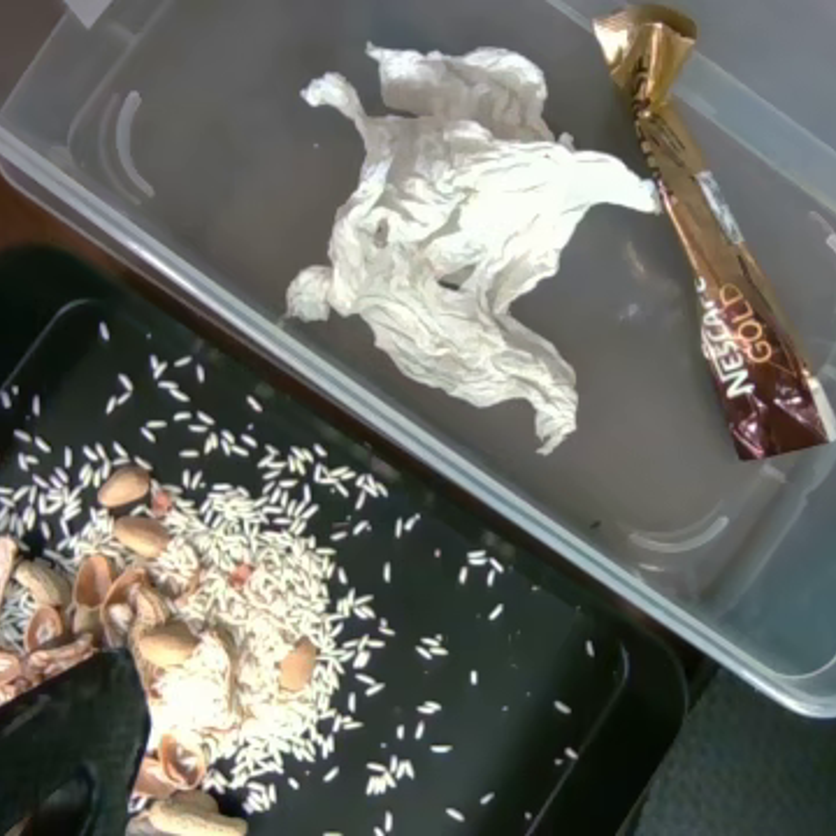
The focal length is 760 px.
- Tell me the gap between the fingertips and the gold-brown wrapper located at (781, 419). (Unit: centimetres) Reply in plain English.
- Measured from the fingertips, the gold-brown wrapper located at (781, 419) is 20.2 centimetres away.
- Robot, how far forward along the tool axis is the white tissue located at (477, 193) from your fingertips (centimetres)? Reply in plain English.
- To be level with the white tissue located at (477, 193), the gripper must still advance 17.9 centimetres.
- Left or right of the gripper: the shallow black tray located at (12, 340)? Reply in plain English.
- From the hand's current position, the shallow black tray located at (12, 340) is to the left.
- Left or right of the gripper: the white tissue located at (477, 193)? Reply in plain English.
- With the gripper as reference, the white tissue located at (477, 193) sits to the left.
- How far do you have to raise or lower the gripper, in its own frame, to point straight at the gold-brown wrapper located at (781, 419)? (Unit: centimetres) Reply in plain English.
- The gripper's vertical error to the gold-brown wrapper located at (781, 419), expressed in its own frame, is 4.6 centimetres down.
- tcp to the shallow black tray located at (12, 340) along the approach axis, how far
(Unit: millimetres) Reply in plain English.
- The axial distance from the jaws to the shallow black tray located at (12, 340) is 179 millimetres.
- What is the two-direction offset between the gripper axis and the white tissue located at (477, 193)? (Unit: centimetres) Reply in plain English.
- The alignment correction needed for the white tissue located at (477, 193) in the tool frame is 1.3 centimetres left and 3.1 centimetres up.
